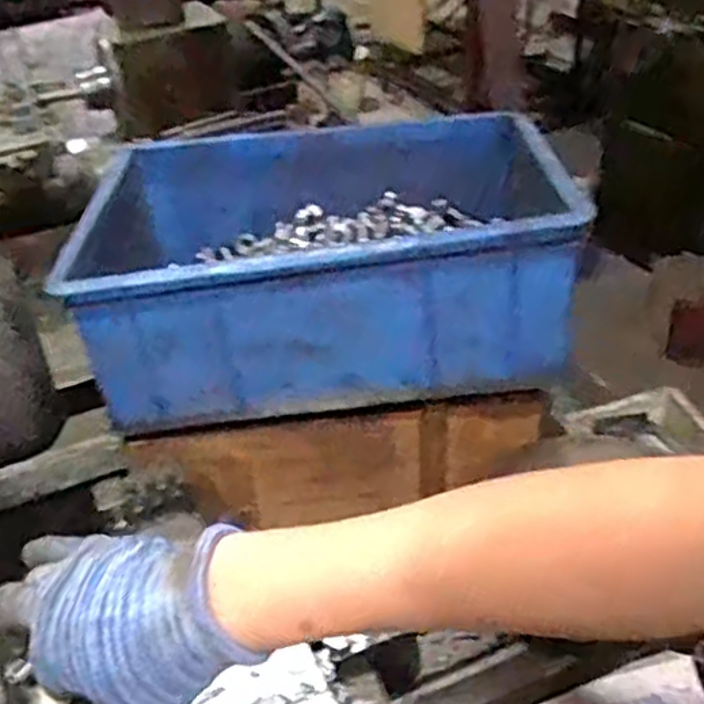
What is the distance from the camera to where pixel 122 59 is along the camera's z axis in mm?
1276

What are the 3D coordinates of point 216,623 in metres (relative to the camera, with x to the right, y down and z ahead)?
(-0.057, 0.113, 0.343)

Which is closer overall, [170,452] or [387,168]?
[170,452]

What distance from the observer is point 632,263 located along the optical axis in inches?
95.95

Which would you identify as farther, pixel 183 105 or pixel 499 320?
pixel 183 105

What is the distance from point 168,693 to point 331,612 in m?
0.082

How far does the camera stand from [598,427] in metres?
0.878

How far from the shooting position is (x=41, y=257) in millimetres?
1622

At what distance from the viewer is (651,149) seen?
7.827 ft

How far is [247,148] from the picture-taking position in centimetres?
86.4

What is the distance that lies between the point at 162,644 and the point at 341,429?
369 millimetres

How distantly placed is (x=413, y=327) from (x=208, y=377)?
0.166 metres

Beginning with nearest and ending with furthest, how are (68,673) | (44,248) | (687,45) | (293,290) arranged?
(68,673), (293,290), (44,248), (687,45)

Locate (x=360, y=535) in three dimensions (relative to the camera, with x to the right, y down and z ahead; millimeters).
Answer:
(3, 77, 350)

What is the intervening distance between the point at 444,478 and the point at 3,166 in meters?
0.806

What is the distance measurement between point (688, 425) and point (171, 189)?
58.0 centimetres

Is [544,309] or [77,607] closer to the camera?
[77,607]

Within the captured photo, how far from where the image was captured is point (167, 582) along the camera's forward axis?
360 mm

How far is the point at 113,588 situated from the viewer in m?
0.365

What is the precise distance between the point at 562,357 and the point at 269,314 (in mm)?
244

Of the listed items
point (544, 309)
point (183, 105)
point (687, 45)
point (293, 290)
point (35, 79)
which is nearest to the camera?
point (293, 290)

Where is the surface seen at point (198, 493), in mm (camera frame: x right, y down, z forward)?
(-135, 125, 733)

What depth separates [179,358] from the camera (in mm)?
656
